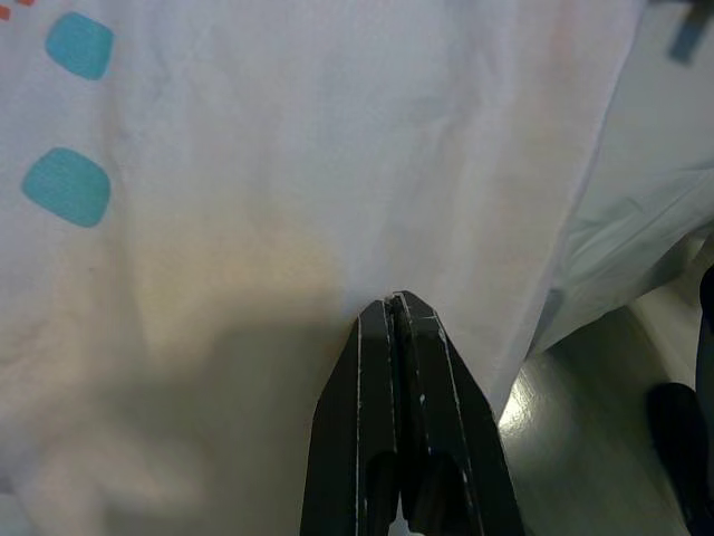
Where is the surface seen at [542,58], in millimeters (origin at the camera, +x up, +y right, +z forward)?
(61, 54, 132)

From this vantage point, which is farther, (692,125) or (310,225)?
(692,125)

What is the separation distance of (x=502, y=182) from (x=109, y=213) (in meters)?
0.101

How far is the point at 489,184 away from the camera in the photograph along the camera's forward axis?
120 mm

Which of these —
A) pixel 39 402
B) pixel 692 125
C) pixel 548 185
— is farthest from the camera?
pixel 692 125

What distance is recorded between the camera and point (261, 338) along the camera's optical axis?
105mm

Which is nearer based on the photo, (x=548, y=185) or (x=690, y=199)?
(x=548, y=185)

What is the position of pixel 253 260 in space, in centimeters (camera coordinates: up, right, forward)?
(0.2, -2.6, 11.2)

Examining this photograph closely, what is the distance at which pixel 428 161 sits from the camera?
4.47 inches

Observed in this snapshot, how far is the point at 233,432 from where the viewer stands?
10.3cm

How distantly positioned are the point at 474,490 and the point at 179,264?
0.083 metres

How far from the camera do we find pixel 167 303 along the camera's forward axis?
4.28 inches

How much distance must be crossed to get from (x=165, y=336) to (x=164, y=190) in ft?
0.115

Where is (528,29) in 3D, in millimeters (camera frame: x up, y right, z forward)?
(69, 49, 132)

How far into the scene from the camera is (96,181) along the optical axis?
0.110m

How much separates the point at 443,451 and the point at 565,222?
83mm

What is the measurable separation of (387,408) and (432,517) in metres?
0.017

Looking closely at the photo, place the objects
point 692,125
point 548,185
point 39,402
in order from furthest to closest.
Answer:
1. point 692,125
2. point 548,185
3. point 39,402

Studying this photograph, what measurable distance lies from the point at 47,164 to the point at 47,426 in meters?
0.063

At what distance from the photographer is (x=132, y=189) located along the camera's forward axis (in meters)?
0.109

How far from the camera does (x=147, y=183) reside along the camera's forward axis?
109 mm

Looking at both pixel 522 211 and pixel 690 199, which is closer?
pixel 522 211

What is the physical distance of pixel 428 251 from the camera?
114mm
